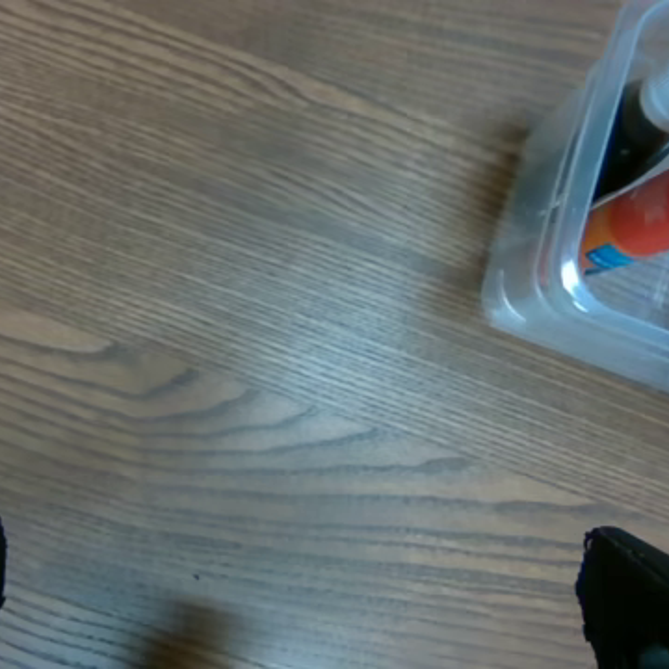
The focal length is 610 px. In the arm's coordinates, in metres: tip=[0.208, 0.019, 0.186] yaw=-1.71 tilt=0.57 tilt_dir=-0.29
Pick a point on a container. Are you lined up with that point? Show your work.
Container: pixel (608, 316)
Spot straight below the gripper: (248, 447)
Error right in the picture: about 0.120 m
Error up in the picture: about 0.053 m
Picture right, in the arm's axes = (cos(yaw), sin(yaw)) = (cos(-1.71), sin(-1.71)) = (-0.139, -0.990)
Picture up, in the arm's axes = (-sin(yaw), cos(yaw)) = (0.990, -0.139)
Move = error right * picture right + error up * picture up = 0.120 * (-0.139, -0.990) + 0.053 * (0.990, -0.139) = (0.036, -0.126) m
Target = tip + move = (0.208, 0.019) + (0.036, -0.126) = (0.244, -0.107) m
Length of the move = sqrt(0.036^2 + (-0.126)^2) = 0.131 m
Lined up (within 0.02 m)? 0.131 >= 0.02, so no
